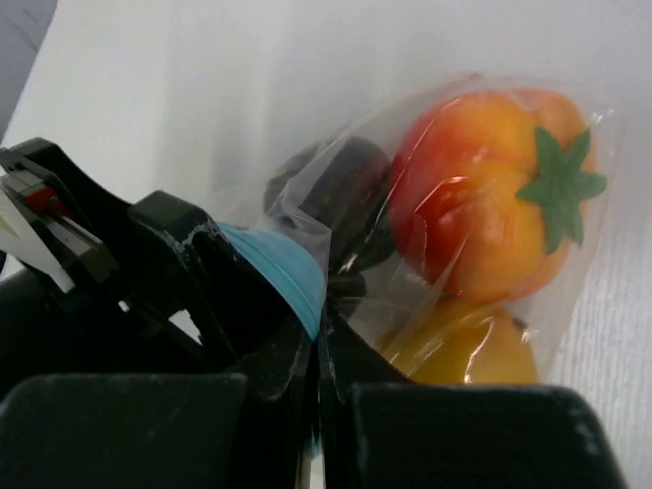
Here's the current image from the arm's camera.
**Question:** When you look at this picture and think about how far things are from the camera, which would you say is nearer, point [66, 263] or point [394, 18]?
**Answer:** point [66, 263]

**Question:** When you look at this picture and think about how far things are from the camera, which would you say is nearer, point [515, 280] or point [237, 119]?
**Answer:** point [515, 280]

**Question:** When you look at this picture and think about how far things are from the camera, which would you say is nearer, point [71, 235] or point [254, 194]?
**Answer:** point [71, 235]

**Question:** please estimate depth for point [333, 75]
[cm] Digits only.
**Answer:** 22.4

